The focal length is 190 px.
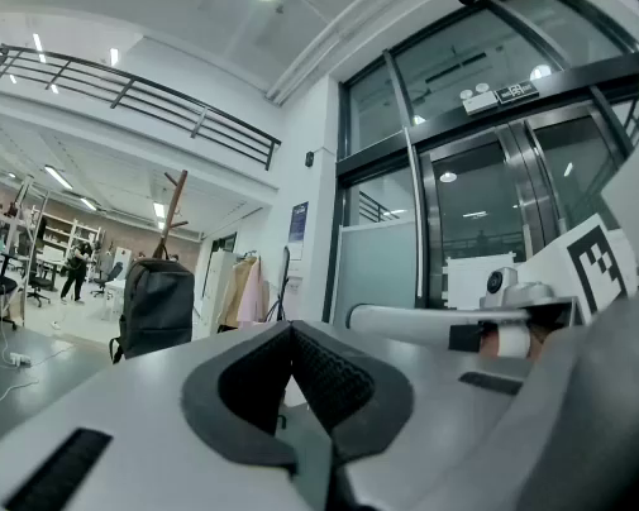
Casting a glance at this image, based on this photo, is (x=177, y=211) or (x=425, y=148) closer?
(x=425, y=148)

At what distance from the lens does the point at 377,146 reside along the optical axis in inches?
73.10

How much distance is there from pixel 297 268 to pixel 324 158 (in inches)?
53.18

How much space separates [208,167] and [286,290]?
193.0cm

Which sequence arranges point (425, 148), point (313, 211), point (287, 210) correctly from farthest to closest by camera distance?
point (287, 210) → point (313, 211) → point (425, 148)

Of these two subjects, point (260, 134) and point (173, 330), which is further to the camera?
point (260, 134)

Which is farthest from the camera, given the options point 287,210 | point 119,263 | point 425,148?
point 119,263

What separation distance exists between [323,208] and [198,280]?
652.9 cm

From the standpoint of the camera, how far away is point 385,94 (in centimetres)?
201.1

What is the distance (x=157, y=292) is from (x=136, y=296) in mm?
88

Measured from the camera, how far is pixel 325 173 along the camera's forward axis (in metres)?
2.135

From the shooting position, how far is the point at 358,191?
217.8cm

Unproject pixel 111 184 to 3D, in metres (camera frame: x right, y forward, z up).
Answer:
(-4.495, 2.519, 1.440)

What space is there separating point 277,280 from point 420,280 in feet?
3.542

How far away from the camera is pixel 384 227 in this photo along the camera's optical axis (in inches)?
71.89

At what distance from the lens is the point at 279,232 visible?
2.496 m

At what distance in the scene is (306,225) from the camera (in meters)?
2.082

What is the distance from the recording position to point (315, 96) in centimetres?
249.1

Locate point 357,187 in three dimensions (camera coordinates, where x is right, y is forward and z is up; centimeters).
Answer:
(47.0, 220.3, 80.0)

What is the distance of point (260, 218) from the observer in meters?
3.103

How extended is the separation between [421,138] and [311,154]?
1.288 meters

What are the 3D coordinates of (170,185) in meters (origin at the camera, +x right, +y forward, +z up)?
(-2.802, 2.777, 1.282)

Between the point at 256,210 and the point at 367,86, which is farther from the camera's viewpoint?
the point at 256,210
